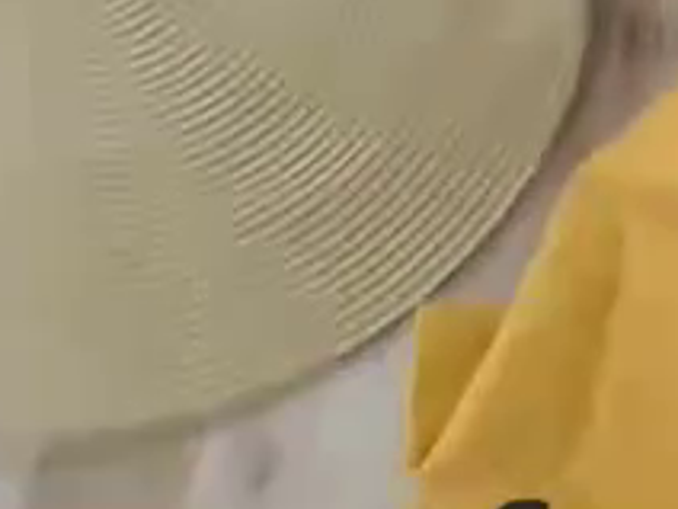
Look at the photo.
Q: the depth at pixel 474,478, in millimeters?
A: 323
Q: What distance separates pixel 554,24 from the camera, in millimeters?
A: 410
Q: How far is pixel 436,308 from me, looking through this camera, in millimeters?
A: 355
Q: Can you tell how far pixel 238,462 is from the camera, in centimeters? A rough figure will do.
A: 34
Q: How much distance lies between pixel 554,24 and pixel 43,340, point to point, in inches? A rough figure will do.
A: 9
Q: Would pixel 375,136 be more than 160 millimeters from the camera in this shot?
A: Yes.
